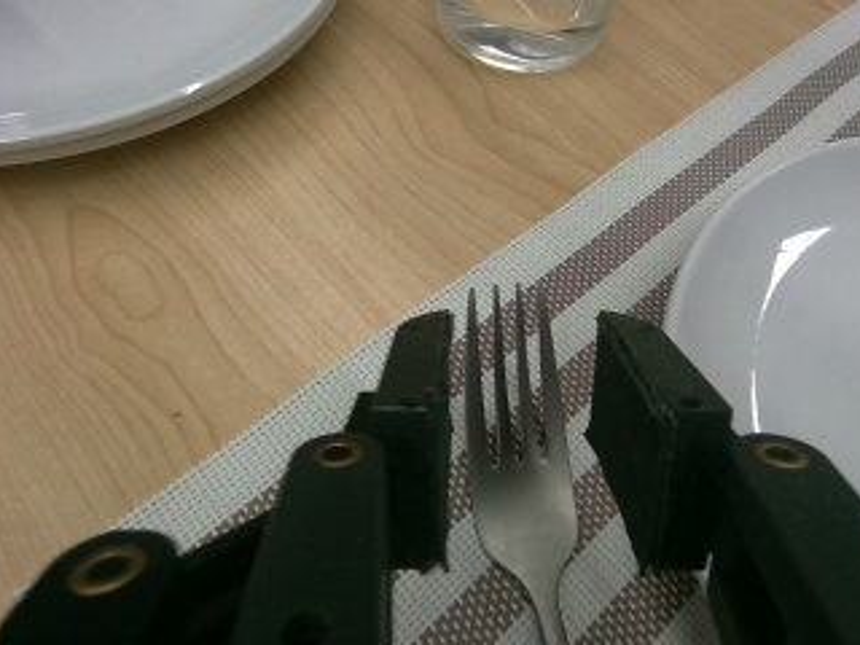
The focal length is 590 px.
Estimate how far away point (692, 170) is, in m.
0.189
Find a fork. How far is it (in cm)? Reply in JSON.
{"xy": [520, 463], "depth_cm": 12.9}
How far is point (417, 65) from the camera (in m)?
0.202
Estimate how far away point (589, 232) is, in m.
0.173
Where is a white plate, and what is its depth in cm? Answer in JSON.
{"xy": [858, 315], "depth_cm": 16.1}
